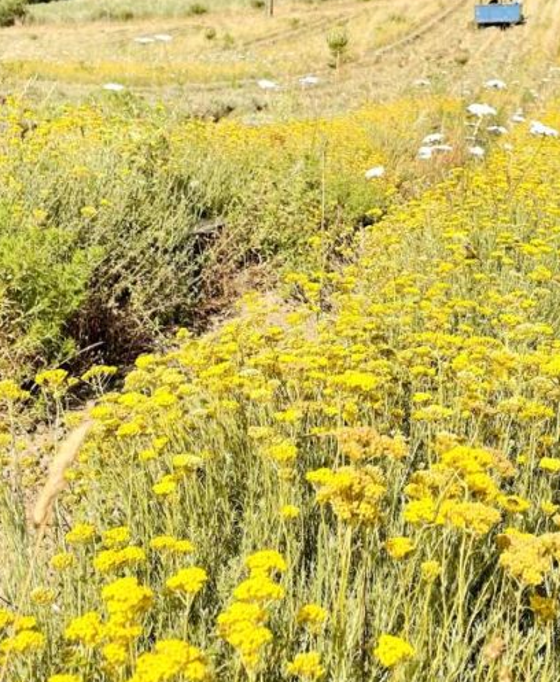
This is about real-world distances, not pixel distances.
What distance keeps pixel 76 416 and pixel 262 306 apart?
1536 mm

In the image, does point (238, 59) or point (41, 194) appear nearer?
point (41, 194)

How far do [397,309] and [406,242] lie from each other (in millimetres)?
1775

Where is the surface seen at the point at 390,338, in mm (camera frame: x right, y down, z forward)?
(526, -22, 3752)

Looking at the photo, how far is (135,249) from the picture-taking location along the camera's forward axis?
17.4 ft

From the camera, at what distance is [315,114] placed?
39.0 ft

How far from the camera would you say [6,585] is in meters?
2.72

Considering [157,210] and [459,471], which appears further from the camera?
[157,210]

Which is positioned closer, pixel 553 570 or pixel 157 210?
pixel 553 570

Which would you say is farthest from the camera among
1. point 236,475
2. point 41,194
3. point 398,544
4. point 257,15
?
point 257,15

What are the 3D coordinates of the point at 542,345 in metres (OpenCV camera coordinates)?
(1.13, 0.01, 3.37)

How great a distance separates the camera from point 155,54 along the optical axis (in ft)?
84.0

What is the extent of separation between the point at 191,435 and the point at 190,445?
4.1 inches

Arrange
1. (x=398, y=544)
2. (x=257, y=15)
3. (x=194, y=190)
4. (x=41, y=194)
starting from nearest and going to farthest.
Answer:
(x=398, y=544) < (x=41, y=194) < (x=194, y=190) < (x=257, y=15)

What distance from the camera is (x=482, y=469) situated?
229cm

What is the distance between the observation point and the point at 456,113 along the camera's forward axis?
34.8 ft

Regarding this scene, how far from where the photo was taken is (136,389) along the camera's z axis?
10.9 ft

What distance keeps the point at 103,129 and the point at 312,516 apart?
472cm

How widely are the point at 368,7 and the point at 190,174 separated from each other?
1252 inches

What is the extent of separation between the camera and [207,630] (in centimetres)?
234

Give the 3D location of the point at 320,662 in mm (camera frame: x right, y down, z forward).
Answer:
(106, 758, 2068)

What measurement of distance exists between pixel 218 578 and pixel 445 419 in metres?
1.11

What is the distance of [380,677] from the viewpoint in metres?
2.35
